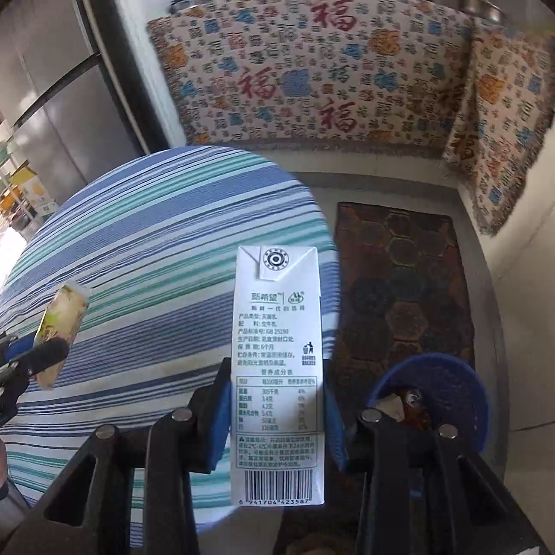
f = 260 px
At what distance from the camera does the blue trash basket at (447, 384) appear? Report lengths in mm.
Roughly 406 millimeters.
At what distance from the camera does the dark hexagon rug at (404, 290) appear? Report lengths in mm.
Roughly 691 millimeters.
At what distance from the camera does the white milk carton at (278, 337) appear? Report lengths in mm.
Roughly 115 millimeters.
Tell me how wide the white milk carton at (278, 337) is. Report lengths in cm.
I'd estimate 4.0 centimeters.
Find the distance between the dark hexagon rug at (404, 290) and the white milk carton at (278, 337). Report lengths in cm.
Around 68.4 centimeters.
